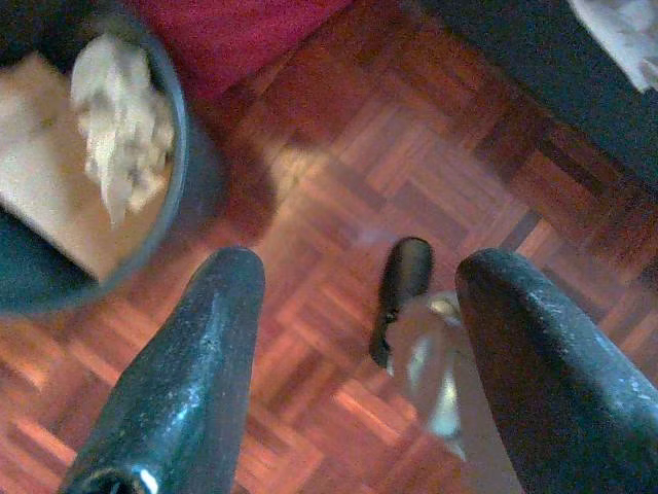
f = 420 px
Is the dark bin at <190, 154> nearer to the point the photo was taken from than the parquet floor at <339, 154>? (yes/no)

yes

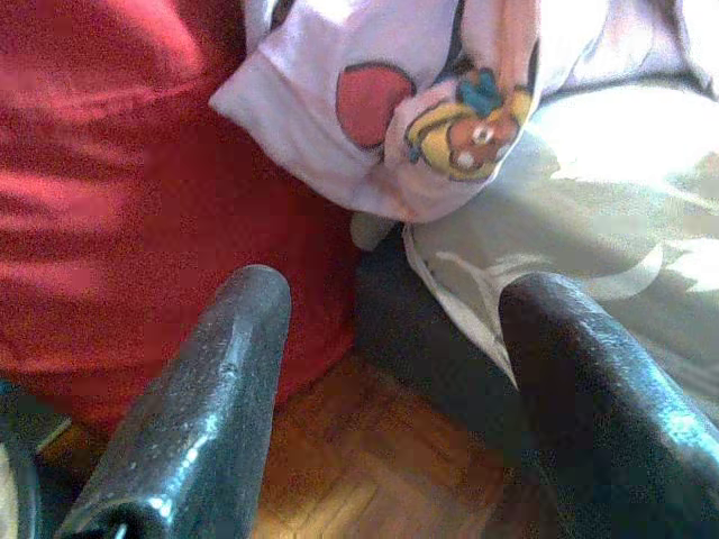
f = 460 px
Is point <362, 396> nearer to the point the photo was taken from than point <516, 71>? (yes/no)

no

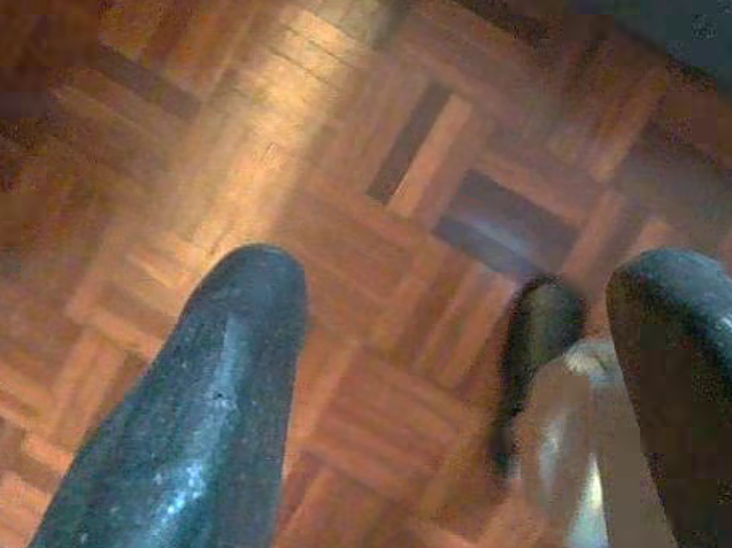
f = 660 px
Is the wood floor at <213, 134> nearer to the point the photo was taken from than point <679, 331>? (yes/no)

no

